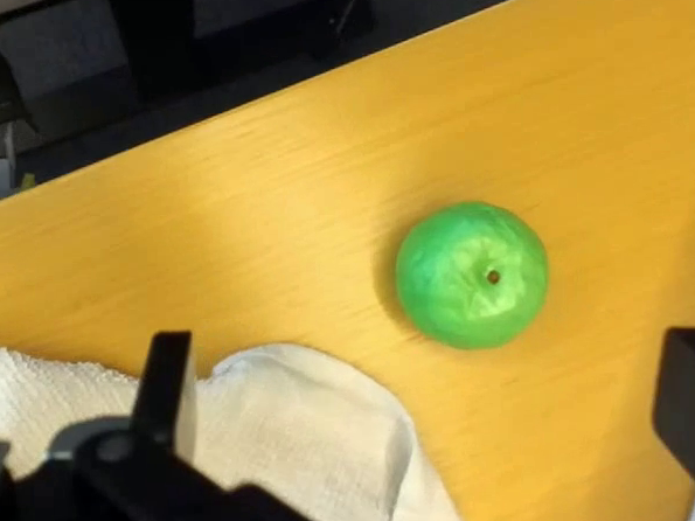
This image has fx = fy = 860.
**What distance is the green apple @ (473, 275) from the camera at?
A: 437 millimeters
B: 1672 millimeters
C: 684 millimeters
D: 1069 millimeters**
A

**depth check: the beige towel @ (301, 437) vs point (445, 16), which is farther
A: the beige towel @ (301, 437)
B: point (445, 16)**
B

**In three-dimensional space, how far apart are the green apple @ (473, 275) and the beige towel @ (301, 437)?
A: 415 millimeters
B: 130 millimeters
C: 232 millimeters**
B

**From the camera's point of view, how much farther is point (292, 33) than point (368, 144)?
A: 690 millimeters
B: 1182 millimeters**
A

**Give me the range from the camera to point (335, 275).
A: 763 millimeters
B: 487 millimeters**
B

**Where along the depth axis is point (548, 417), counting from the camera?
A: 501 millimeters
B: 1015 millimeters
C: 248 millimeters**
A

